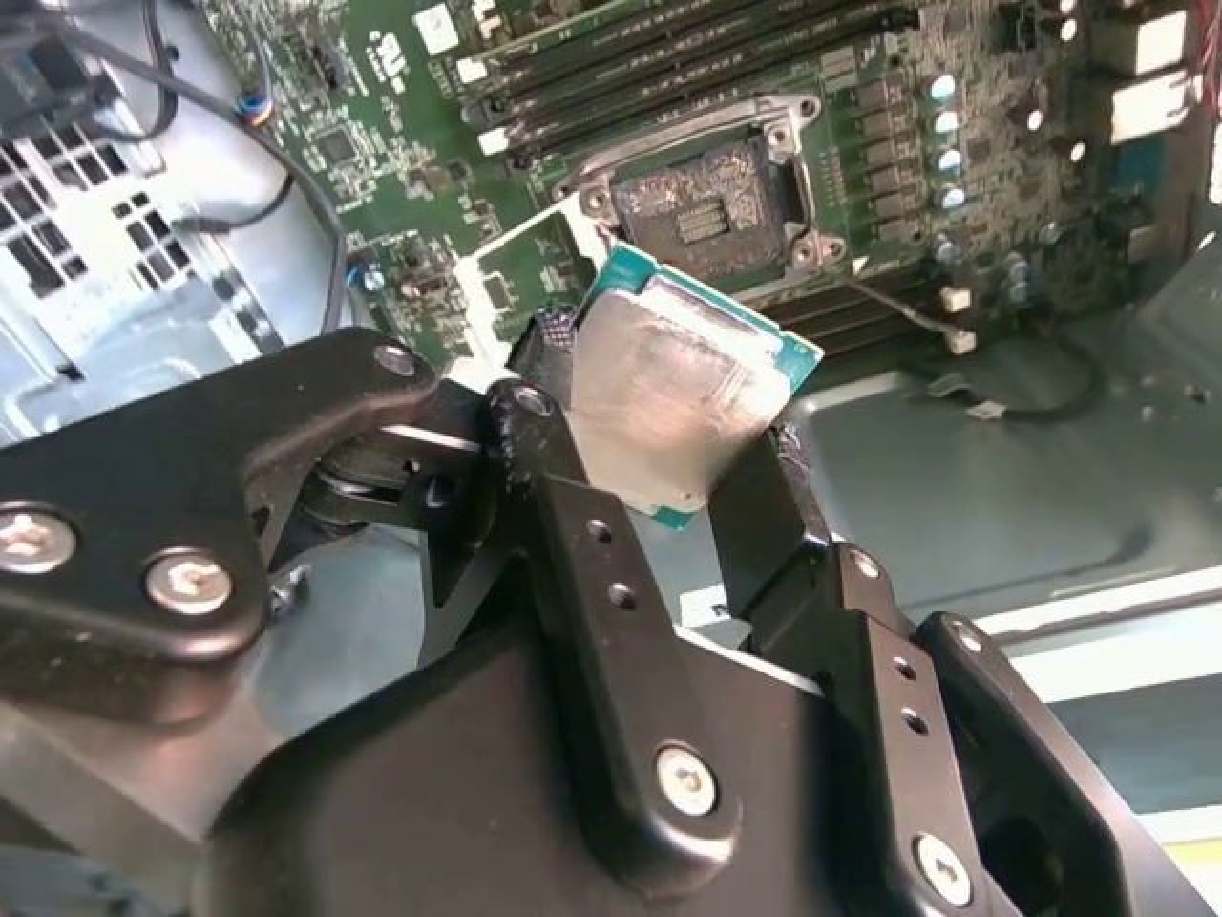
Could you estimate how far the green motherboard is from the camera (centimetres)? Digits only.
28.5
